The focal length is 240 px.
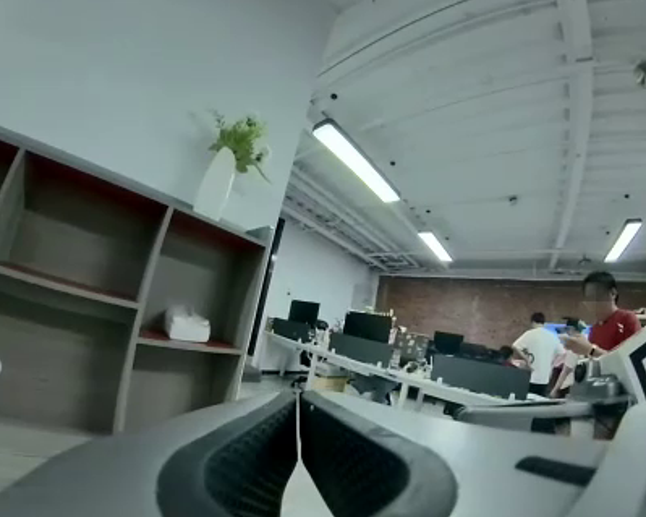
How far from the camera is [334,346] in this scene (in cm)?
273.9

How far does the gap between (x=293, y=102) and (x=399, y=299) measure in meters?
5.128

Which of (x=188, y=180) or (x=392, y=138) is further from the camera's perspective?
(x=392, y=138)

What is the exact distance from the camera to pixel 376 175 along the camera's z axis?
2.148m

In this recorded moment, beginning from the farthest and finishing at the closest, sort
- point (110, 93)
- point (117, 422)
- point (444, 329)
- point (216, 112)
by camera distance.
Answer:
point (444, 329) → point (216, 112) → point (110, 93) → point (117, 422)

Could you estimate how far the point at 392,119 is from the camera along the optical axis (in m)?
2.004

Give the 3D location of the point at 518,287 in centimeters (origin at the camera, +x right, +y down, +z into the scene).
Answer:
(377.5, 49.6, 407.2)

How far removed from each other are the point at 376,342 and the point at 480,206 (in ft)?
7.281

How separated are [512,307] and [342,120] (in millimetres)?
4467

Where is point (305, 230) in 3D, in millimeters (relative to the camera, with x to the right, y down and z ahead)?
(-313, -494, 4319)

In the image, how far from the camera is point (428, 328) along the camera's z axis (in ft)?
15.724

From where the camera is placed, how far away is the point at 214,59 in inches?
24.30

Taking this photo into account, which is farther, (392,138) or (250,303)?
(392,138)

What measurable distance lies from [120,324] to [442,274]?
5373mm

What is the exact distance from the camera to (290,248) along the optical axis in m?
4.079

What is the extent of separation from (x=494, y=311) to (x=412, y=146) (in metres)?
3.741

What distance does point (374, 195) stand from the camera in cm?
319.8

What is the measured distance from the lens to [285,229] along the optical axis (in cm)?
403.4

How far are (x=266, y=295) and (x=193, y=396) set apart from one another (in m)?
3.210

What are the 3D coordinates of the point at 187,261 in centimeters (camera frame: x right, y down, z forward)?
(-34.5, 0.5, 56.2)

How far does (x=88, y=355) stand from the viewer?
1.210 feet

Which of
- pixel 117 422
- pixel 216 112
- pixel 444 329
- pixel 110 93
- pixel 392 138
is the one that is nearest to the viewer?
pixel 117 422

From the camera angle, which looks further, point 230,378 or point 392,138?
point 392,138
